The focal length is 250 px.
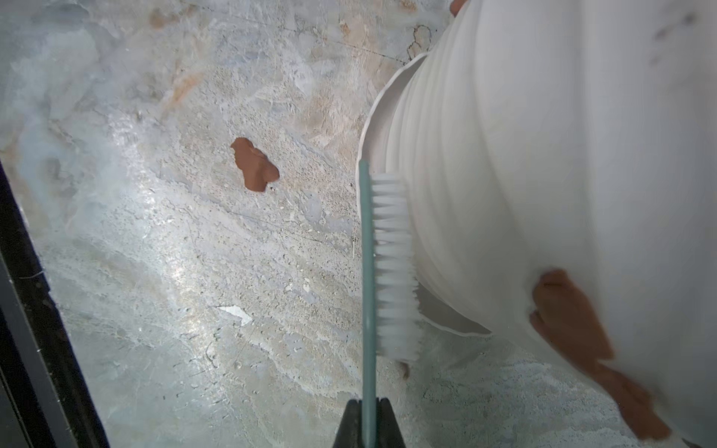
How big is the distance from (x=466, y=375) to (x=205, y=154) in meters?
0.27

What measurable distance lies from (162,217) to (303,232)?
8.5cm

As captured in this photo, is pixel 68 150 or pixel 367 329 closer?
pixel 367 329

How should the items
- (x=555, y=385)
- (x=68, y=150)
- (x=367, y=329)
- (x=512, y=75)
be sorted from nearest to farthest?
(x=512, y=75)
(x=367, y=329)
(x=68, y=150)
(x=555, y=385)

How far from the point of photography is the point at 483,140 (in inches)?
2.72

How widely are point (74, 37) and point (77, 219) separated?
3.58 inches

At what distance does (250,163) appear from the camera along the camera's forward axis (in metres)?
0.16

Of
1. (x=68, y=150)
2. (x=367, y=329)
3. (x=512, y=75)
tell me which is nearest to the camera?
(x=512, y=75)

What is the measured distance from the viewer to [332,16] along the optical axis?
0.549ft

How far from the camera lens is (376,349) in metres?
0.08

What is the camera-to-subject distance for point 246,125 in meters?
0.16

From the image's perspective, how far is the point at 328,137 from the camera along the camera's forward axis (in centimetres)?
17.6

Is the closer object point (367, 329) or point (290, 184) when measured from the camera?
point (367, 329)

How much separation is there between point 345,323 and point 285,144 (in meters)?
0.13

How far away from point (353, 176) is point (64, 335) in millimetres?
196

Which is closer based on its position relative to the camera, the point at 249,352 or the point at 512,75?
the point at 512,75

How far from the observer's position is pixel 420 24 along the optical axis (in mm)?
184

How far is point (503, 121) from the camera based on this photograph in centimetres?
6.4

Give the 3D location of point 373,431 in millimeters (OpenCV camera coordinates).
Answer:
(3, 56, 72)

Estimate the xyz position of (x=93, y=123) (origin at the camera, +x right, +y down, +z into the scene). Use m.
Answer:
(-0.149, -0.051, 0.140)

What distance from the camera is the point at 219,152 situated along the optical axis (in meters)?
0.16

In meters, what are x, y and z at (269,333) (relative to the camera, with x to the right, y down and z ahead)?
(-0.066, 0.074, 0.179)
